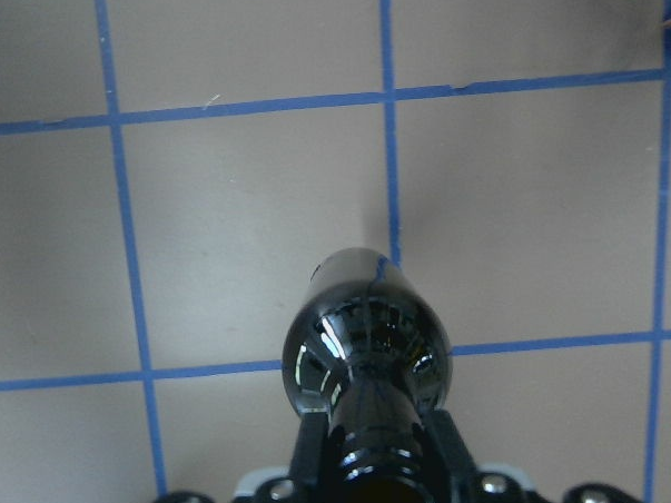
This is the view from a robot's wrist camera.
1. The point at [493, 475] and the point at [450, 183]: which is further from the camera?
Between the point at [493, 475] and the point at [450, 183], the object deeper in the scene is the point at [450, 183].
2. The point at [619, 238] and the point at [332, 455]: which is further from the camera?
Between the point at [619, 238] and the point at [332, 455], the object deeper in the scene is the point at [619, 238].
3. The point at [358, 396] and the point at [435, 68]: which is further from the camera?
Between the point at [358, 396] and the point at [435, 68], the object deeper in the scene is the point at [435, 68].
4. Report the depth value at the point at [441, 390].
The depth of the point at [441, 390] is 8.1 inches.
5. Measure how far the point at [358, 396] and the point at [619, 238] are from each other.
A string stretched from the point at [358, 396] to the point at [619, 238] would measure 16.0 inches.
